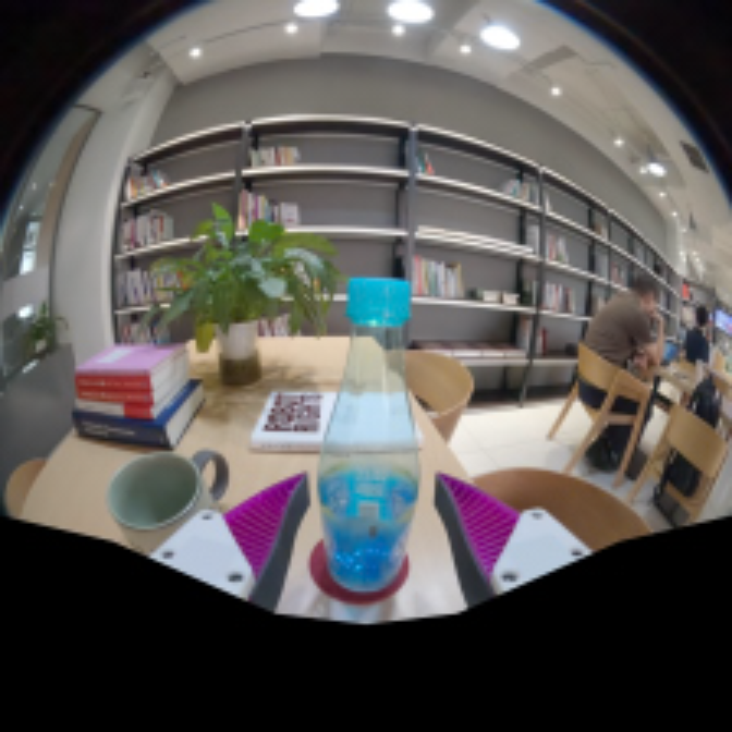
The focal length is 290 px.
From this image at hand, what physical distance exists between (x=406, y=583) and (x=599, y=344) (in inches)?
61.28

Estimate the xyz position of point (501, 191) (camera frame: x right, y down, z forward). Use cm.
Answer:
(104.3, -134.8, 172.5)

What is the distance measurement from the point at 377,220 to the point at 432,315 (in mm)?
829

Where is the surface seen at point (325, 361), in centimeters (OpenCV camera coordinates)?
(-10.9, -1.0, 73.6)

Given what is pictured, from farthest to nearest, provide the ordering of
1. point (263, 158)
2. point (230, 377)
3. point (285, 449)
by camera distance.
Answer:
point (263, 158) → point (230, 377) → point (285, 449)

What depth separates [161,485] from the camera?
19.0 cm

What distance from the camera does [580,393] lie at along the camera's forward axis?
4.299 ft

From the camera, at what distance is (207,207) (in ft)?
5.222

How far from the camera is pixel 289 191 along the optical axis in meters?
1.662

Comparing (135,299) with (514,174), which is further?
(514,174)

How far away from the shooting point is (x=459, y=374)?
78.2 centimetres

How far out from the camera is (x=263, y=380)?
1.947 feet

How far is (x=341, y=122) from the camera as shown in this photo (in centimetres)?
134.4

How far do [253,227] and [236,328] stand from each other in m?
0.201

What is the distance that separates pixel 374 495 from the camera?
0.452ft

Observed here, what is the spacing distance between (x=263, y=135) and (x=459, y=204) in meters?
1.561

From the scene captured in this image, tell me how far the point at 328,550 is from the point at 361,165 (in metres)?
2.150

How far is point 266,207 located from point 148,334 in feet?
4.197

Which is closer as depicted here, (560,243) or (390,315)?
(390,315)

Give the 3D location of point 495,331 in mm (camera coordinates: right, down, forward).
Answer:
(1098, -287, 2276)

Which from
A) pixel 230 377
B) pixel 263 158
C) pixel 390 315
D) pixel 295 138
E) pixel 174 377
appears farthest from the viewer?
pixel 295 138

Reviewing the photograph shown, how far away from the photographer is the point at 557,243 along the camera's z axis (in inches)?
72.97

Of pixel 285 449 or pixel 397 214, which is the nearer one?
pixel 285 449
